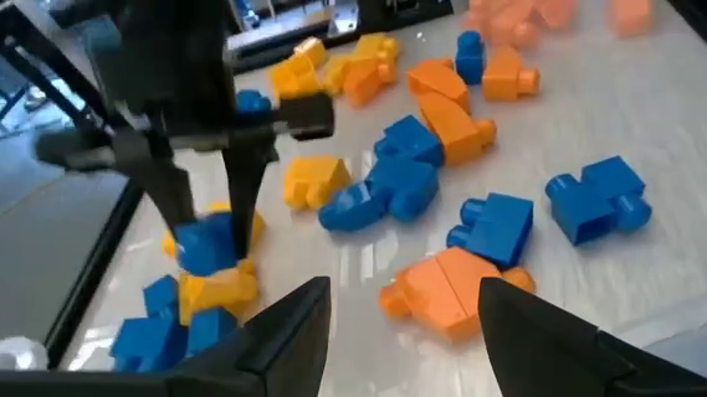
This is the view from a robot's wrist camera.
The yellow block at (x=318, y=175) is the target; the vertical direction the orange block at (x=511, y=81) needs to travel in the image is down.
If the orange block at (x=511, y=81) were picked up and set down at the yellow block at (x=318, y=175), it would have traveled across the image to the left.
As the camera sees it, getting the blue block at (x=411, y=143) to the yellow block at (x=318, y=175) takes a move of 10.0 centimetres left, 3.2 centimetres down and 1.6 centimetres forward.
